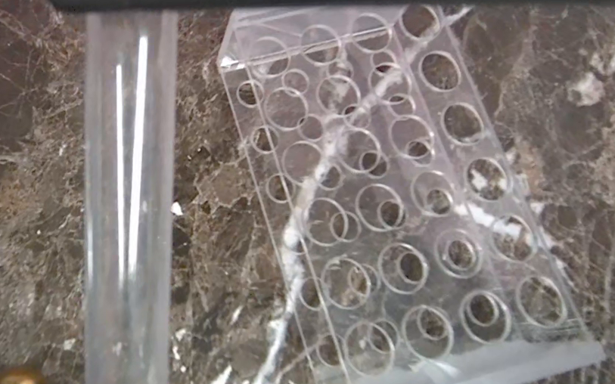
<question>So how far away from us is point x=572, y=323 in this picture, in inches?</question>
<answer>9.1 in.</answer>
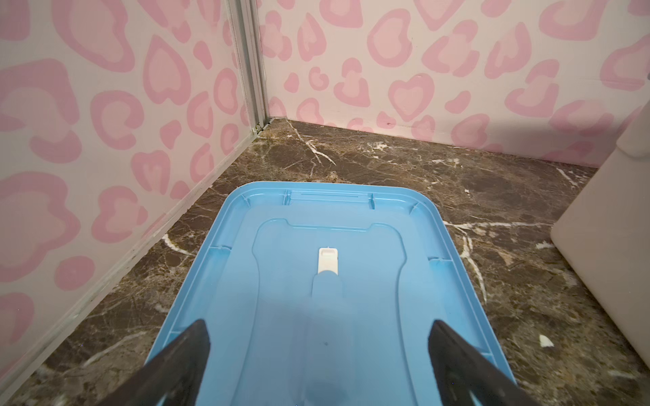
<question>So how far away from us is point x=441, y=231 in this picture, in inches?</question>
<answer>9.5 in.</answer>
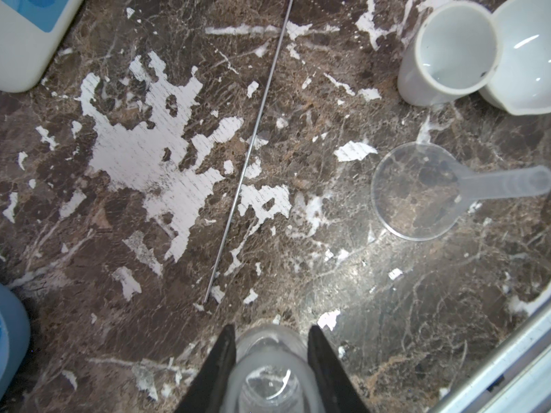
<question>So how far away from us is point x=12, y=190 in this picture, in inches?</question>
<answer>6.6 in.</answer>
